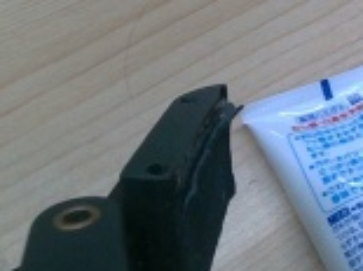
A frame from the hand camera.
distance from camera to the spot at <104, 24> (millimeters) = 212
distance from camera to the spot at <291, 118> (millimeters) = 176
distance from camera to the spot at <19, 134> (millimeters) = 202
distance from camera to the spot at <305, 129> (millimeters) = 170
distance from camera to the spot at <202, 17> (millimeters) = 206
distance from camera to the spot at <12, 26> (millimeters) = 218
